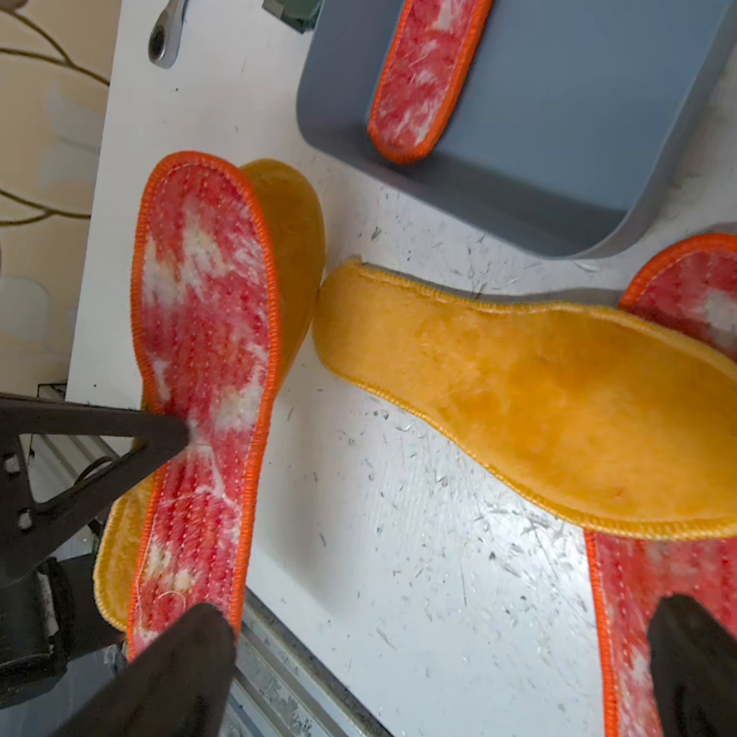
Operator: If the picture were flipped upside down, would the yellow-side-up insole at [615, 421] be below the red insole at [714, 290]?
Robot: no
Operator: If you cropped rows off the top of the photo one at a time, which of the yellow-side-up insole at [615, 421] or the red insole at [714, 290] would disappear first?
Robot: the red insole
